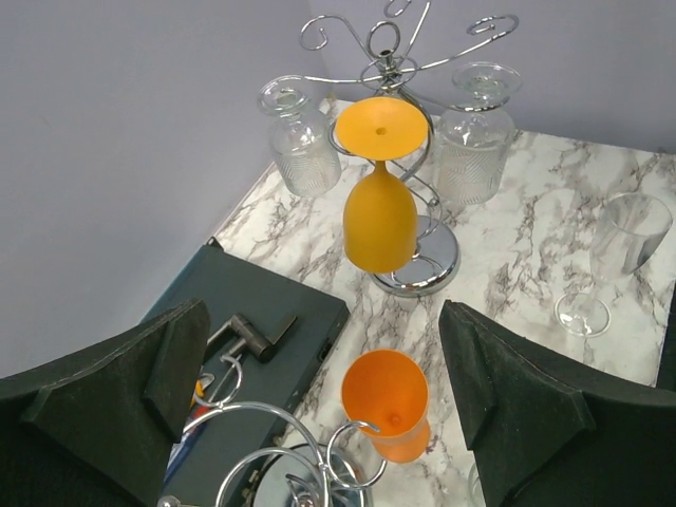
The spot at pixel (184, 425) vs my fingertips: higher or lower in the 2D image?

lower

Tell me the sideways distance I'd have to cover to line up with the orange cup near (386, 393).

57 millimeters to the right

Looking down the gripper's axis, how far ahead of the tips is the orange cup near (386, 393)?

100 millimeters

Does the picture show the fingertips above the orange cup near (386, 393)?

yes

